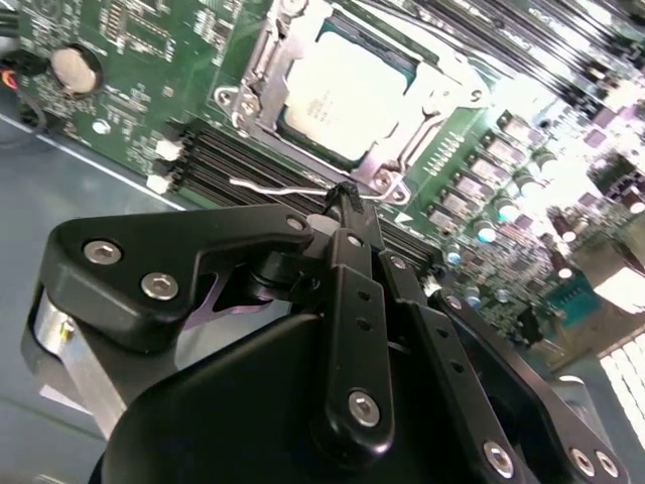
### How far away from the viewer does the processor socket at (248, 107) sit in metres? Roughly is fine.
Roughly 0.18 meters

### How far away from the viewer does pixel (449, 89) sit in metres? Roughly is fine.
Roughly 0.16 meters

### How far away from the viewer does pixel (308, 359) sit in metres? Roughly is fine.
Roughly 0.08 meters

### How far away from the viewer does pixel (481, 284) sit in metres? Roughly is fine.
Roughly 0.22 meters

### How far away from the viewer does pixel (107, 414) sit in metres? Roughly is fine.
Roughly 0.07 meters

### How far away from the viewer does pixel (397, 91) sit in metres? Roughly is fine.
Roughly 0.16 meters

